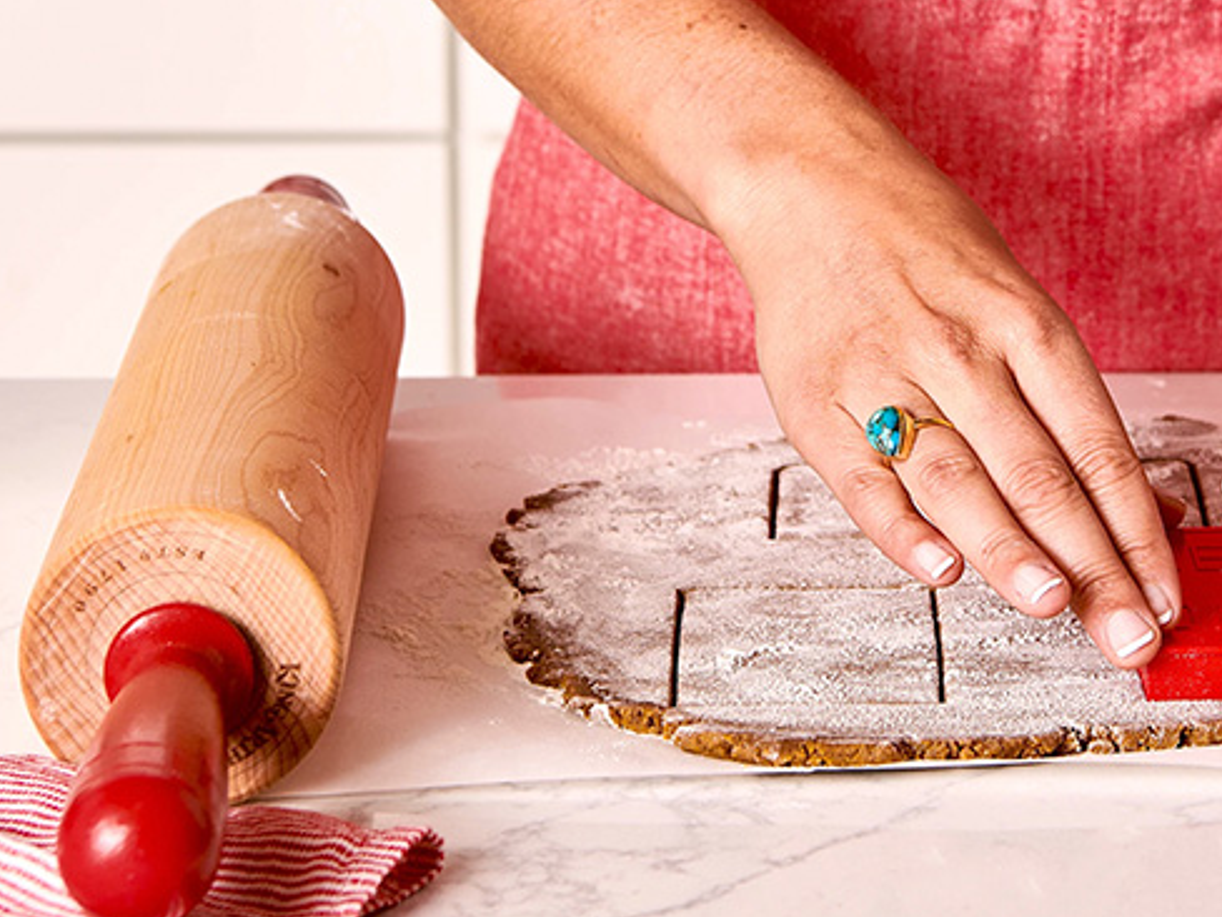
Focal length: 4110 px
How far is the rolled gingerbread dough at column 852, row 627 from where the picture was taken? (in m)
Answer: 1.187 m
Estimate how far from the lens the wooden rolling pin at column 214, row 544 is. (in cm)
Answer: 110.9 cm
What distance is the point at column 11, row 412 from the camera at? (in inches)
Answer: 54.1 in
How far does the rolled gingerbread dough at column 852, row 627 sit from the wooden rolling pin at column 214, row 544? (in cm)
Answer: 18.6 cm
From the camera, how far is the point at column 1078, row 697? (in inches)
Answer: 45.4 in
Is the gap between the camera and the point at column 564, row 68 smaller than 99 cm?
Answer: no
